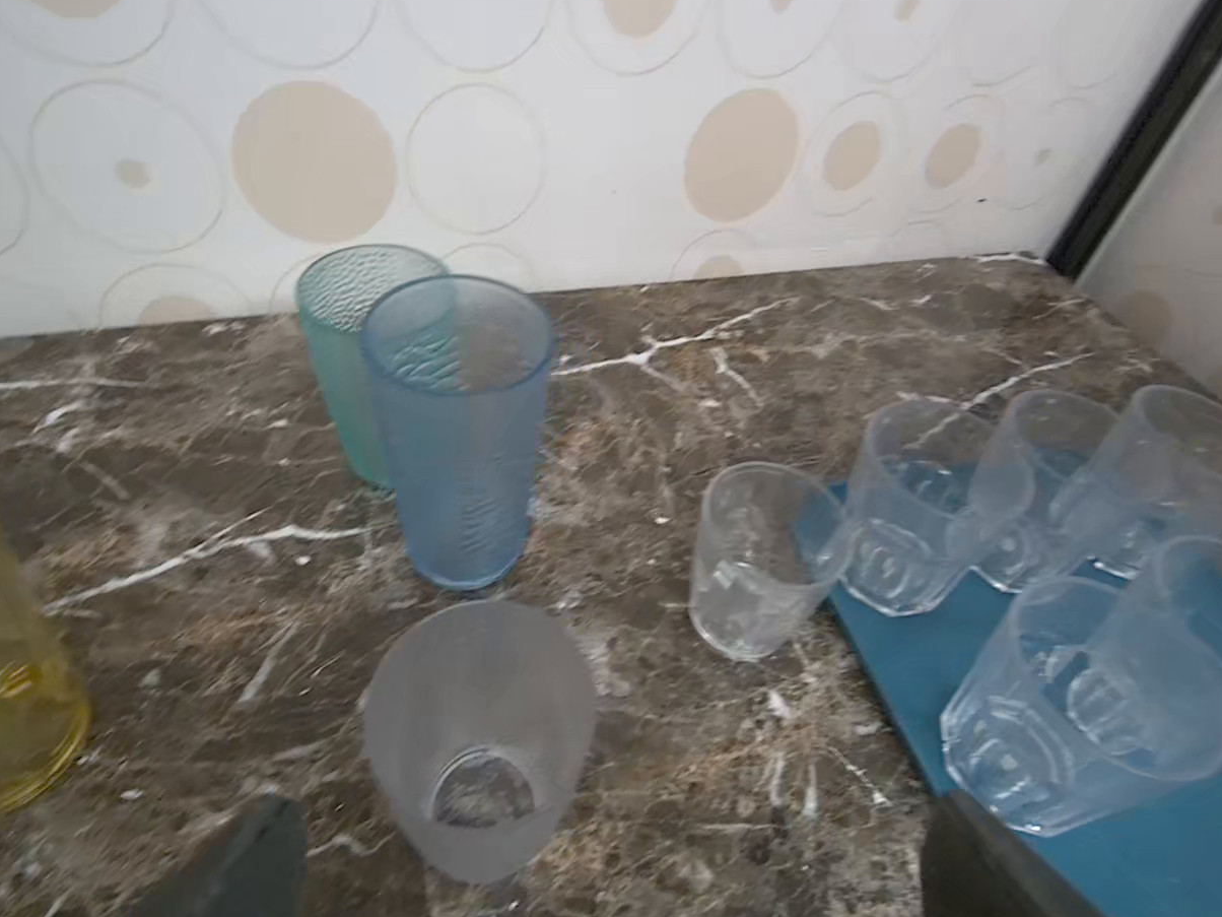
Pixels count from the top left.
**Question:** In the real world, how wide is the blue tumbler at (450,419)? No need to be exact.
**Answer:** 0.07 metres

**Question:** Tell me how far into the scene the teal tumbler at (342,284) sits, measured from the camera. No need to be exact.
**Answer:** 0.37 metres

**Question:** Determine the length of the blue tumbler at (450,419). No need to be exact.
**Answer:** 0.15 metres

